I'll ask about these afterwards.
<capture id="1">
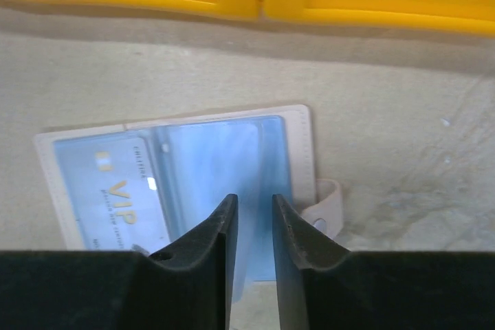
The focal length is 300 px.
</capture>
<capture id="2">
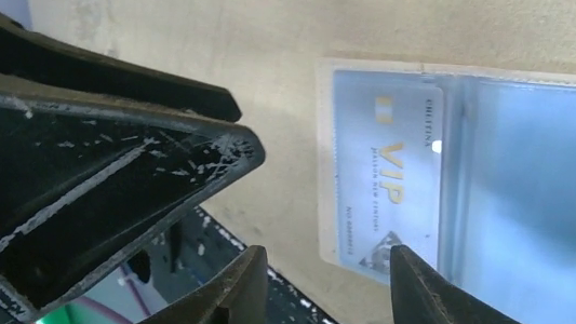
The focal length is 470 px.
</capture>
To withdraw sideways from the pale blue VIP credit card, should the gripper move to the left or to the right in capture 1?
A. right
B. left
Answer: A
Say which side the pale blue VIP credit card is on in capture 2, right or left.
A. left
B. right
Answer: B
